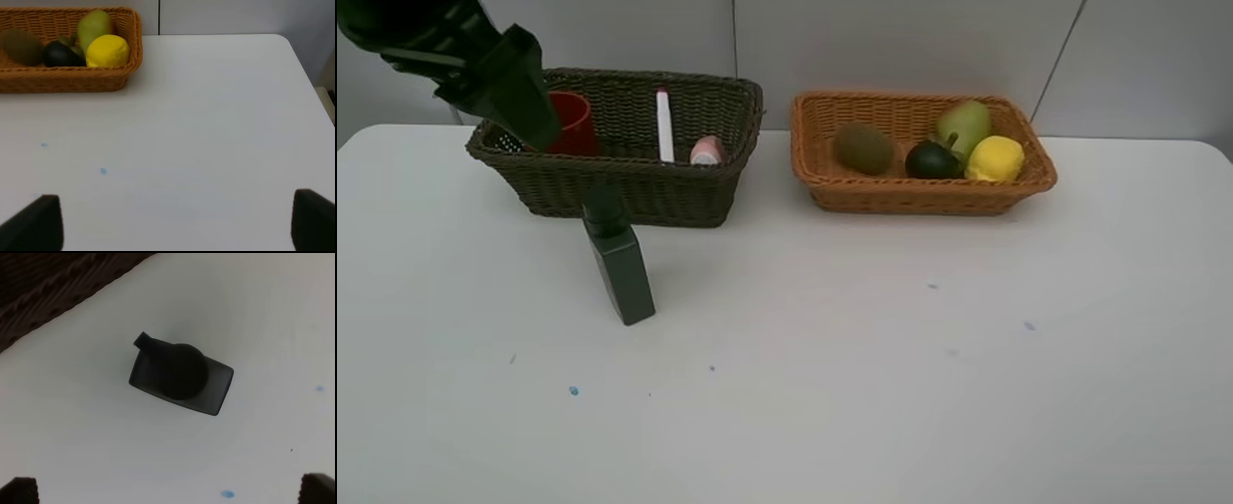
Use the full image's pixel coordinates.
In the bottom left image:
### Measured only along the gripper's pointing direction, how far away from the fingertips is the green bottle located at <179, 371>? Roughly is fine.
9 cm.

